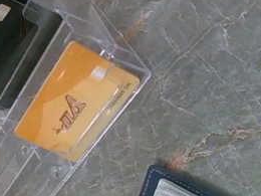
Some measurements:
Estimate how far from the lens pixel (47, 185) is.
I'd estimate 324 millimetres.
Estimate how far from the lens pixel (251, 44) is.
I'd estimate 226 millimetres.
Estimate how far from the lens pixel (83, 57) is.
I'd estimate 258 millimetres.
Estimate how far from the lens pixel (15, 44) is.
I'd estimate 259 millimetres.
